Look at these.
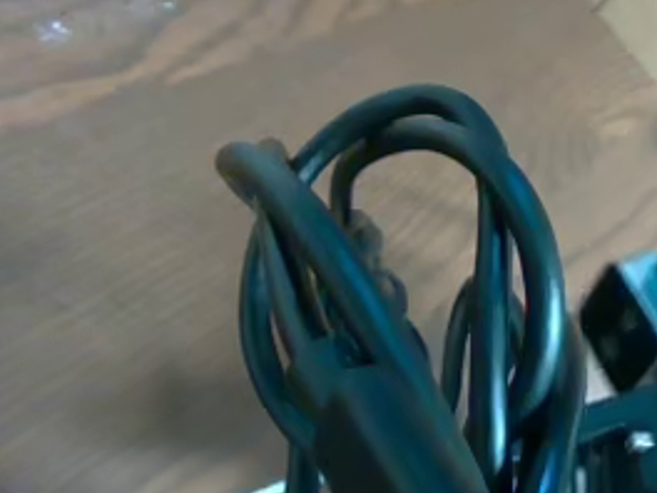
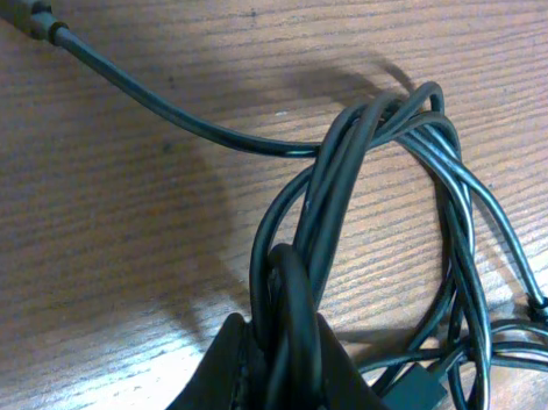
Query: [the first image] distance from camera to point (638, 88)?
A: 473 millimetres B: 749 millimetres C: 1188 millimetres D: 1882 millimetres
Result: B
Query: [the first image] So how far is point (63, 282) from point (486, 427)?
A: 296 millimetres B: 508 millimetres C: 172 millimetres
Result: A
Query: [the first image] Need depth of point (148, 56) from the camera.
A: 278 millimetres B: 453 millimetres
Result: B
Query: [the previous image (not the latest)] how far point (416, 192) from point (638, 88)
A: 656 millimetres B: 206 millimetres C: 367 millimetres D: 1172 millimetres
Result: C
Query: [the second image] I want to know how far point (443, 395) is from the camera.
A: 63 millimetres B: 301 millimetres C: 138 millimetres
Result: C
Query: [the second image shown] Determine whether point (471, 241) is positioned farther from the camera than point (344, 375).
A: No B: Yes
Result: B
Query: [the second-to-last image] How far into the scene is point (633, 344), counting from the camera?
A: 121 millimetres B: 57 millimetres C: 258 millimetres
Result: C
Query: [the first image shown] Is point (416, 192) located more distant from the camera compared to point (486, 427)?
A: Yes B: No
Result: A
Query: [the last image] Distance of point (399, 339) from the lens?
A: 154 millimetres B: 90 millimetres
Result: A
